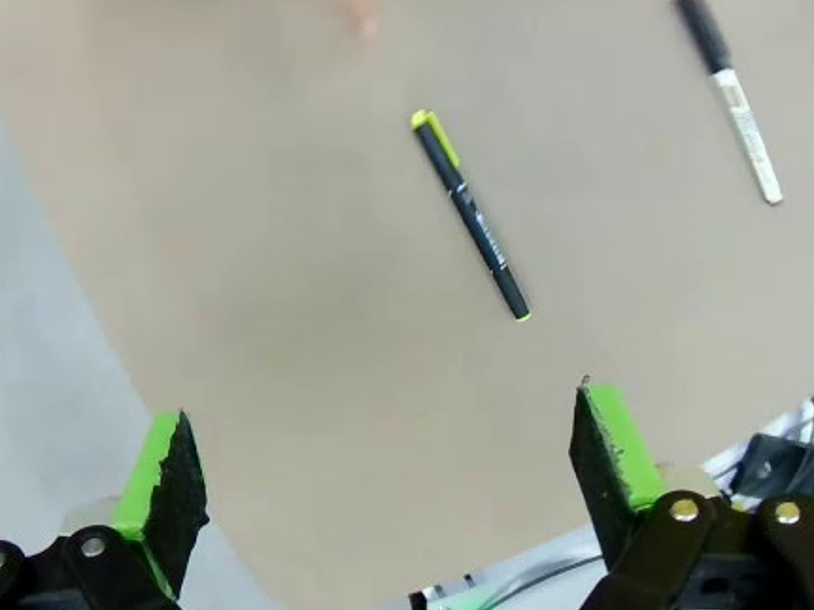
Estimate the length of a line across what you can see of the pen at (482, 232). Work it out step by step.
True size ≈ 13.4 cm
Edge pixels: (417, 111), (528, 317)
Size in the image = √((528 − 417)² + (317 − 111)²) = 234 px
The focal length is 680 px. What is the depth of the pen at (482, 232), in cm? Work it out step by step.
Distance from the camera = focal length × true size ÷ size in the image = 680 × 13.4 ÷ 234 = 38.9 cm
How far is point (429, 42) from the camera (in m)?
0.379
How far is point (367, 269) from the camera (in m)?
0.395
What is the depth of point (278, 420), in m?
0.409
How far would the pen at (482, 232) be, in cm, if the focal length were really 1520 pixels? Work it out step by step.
Distance from the camera = focal length × true size ÷ size in the image = 1520 × 13.4 ÷ 234 = 87.0 cm
